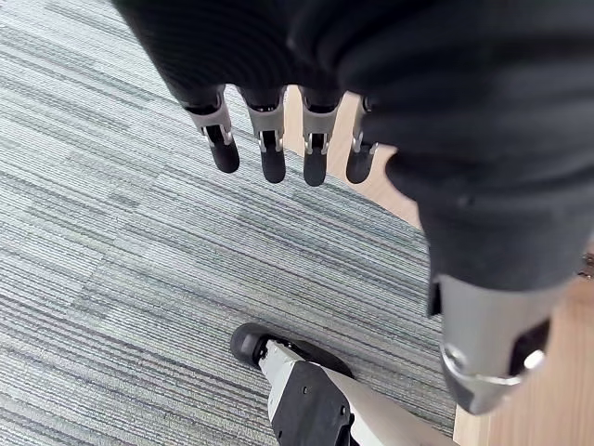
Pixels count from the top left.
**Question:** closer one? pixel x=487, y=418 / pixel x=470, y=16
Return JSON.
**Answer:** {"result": "pixel x=470, y=16"}

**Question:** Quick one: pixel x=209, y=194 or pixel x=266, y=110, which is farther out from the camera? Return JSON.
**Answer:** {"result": "pixel x=209, y=194"}

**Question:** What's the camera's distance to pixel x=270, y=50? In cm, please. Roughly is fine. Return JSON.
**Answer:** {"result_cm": 6}

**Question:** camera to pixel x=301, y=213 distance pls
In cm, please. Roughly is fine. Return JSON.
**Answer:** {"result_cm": 51}

